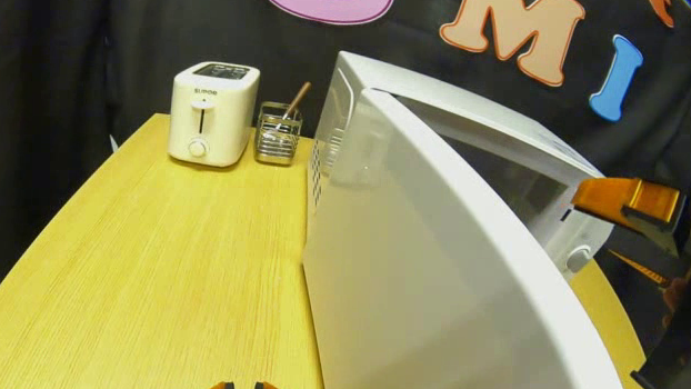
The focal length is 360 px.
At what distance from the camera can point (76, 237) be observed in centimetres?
32.1

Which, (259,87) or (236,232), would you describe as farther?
(259,87)

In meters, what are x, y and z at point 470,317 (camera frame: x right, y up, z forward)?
(0.057, -0.057, 0.140)

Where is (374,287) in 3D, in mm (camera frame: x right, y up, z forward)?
(22, -70, 234)

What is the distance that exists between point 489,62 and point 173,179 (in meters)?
0.71

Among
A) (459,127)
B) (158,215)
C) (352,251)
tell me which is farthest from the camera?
(158,215)

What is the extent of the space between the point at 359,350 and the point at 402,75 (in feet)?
1.30

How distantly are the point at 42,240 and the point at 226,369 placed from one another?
0.28 meters

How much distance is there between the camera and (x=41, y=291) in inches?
9.48

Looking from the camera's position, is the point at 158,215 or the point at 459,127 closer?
the point at 459,127

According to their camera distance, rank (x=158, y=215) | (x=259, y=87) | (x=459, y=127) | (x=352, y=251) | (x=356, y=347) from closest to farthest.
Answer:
(x=356, y=347) → (x=352, y=251) → (x=459, y=127) → (x=158, y=215) → (x=259, y=87)

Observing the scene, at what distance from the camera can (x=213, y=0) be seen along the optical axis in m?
0.63

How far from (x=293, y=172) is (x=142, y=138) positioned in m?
0.30

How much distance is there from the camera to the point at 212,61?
0.70 metres

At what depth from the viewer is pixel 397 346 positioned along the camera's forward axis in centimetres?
18.7

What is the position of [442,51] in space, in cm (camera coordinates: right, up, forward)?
(23.2, 35.3, 71.0)

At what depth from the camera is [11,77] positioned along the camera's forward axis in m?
0.33

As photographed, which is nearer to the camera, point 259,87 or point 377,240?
point 377,240

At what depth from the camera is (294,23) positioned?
690mm

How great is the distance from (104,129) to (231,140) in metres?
0.40

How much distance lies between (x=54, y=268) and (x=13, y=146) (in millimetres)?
302

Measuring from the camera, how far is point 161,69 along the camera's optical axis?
669mm

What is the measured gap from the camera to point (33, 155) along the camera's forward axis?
0.44 m
